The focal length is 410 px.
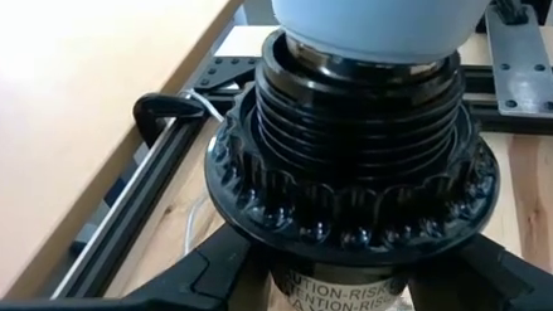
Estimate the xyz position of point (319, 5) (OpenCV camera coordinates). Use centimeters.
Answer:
(0.6, -2.1, 5.7)

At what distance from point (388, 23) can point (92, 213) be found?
0.391m

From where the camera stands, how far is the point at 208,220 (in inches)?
13.41

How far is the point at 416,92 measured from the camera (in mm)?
62

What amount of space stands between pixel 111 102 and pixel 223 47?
14.9cm

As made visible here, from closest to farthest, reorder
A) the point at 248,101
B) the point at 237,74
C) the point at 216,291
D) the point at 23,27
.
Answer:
the point at 216,291 < the point at 248,101 < the point at 237,74 < the point at 23,27

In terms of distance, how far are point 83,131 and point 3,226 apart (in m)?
0.120

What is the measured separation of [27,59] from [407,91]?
2.154ft

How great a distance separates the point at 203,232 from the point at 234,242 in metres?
0.265

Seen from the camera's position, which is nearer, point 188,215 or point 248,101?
point 248,101

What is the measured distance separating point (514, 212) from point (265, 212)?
0.285 m

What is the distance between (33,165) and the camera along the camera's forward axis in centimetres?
42.4

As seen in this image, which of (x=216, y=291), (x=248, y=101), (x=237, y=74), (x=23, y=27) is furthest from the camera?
(x=23, y=27)

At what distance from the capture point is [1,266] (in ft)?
1.122

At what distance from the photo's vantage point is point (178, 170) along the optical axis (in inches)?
15.24

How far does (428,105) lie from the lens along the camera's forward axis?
64 millimetres

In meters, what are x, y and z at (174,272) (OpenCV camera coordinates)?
(-0.016, 0.019, 0.068)

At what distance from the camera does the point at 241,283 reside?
66 mm

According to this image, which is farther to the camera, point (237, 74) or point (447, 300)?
point (237, 74)

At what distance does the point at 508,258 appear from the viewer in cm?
7.0

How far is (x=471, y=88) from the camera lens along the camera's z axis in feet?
1.235

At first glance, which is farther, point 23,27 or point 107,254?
point 23,27

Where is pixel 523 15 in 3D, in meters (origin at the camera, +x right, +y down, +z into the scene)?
(0.266, -0.151, 0.419)
